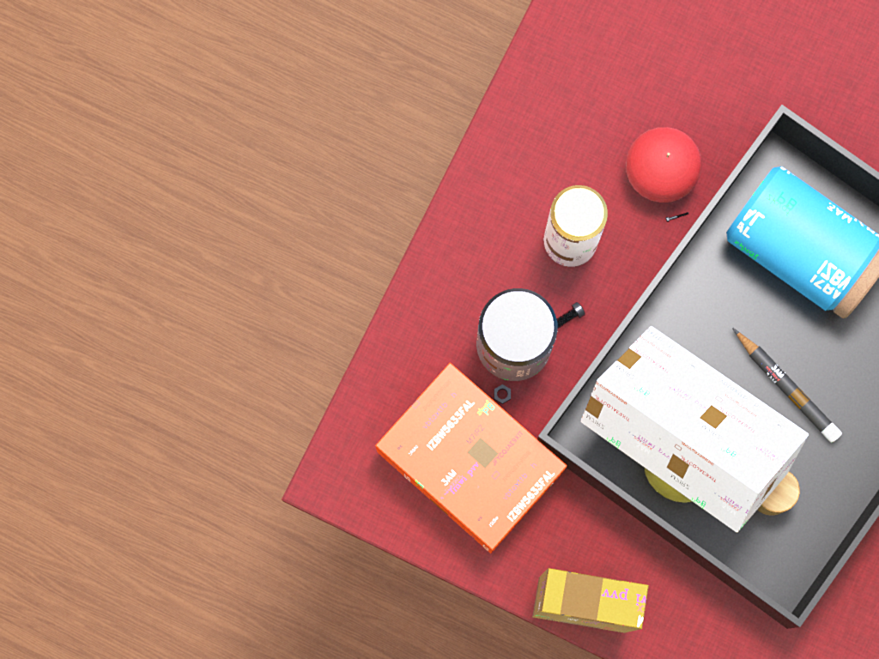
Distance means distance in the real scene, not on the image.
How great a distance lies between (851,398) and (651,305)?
8.47 inches

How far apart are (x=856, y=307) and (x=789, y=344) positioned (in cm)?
7.6

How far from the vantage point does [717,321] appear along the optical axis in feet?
6.855

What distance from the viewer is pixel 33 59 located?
288.2 centimetres

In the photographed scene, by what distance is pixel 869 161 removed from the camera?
2118 millimetres

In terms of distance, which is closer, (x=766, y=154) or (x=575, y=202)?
(x=575, y=202)

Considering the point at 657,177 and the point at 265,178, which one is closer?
the point at 657,177

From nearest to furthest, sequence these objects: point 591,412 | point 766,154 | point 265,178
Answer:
point 591,412 → point 766,154 → point 265,178

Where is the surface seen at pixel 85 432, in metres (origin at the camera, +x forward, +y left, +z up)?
(2.800, 0.467, -0.136)

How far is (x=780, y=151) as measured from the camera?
6.945 feet

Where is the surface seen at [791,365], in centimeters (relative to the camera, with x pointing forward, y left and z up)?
(208.2, -34.5, -3.5)

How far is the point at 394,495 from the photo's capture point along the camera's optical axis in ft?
6.774

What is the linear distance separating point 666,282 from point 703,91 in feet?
0.656

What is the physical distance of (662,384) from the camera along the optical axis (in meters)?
1.944

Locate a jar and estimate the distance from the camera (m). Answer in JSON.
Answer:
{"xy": [808, 242], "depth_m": 2.013}

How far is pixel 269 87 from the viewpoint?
2876 mm

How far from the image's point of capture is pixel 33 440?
2.799m

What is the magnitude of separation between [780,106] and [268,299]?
3.195 ft
